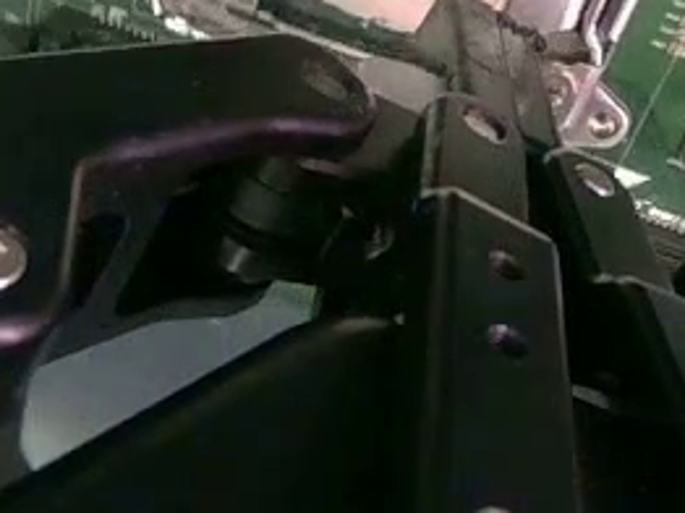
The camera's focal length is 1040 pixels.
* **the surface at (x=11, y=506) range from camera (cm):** 7
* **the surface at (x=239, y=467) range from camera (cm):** 7
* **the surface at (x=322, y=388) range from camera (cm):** 8
